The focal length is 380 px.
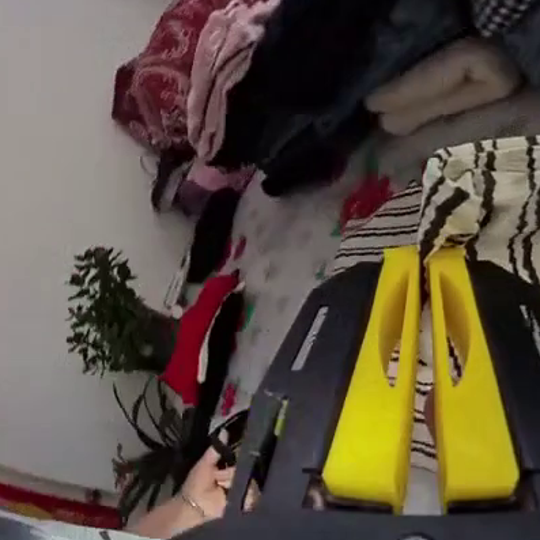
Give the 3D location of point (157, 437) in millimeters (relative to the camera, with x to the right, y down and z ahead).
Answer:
(-446, 599, 1368)

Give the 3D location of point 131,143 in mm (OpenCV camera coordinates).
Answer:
(-593, -498, 1540)

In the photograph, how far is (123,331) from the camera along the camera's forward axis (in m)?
1.122

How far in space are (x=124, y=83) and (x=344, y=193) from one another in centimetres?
117.9

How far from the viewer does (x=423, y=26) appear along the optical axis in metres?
0.322

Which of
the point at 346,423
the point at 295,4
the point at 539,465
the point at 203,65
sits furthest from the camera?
the point at 203,65

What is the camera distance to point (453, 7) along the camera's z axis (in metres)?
0.290

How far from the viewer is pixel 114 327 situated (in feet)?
3.726

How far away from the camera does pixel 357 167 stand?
2.082 ft

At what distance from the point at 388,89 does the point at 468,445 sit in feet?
1.581

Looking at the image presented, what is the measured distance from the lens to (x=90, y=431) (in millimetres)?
1327

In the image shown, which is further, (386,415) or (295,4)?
(295,4)

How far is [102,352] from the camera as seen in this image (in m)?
1.193

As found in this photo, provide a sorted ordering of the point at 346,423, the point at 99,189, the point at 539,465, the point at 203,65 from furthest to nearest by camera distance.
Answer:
1. the point at 99,189
2. the point at 203,65
3. the point at 346,423
4. the point at 539,465

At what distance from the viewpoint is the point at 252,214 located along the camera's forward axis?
3.549 feet

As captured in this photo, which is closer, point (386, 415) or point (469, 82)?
point (386, 415)

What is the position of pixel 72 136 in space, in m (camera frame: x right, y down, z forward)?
(-0.815, -0.500, 1.440)

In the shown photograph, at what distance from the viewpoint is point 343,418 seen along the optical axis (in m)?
0.071

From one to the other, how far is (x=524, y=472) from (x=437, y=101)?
46.9 cm

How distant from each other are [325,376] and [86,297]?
125.8 cm

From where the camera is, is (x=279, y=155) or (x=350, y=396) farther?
(x=279, y=155)

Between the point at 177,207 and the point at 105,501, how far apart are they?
1.158m

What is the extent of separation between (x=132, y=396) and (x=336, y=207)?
114.0cm
